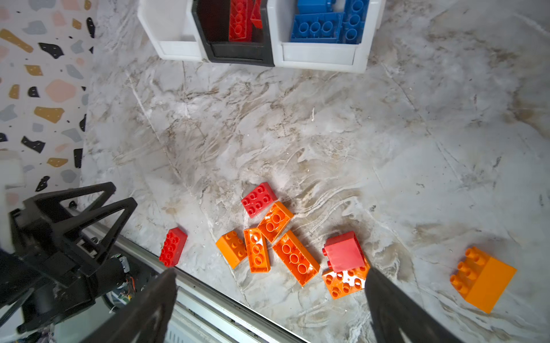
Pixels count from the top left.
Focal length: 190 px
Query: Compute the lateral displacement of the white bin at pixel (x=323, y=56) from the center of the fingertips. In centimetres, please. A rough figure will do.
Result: Right: 7 cm.
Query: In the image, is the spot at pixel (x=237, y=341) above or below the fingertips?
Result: Below.
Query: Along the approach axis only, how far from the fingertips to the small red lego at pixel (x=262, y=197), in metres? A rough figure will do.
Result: Approximately 0.18 m.
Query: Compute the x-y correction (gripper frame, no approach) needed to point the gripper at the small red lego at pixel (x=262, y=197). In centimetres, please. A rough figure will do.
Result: Left: 1 cm and down: 8 cm.
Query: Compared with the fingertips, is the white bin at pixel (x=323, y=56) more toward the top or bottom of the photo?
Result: Top.
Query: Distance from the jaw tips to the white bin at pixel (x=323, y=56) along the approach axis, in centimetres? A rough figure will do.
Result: Approximately 21 cm.
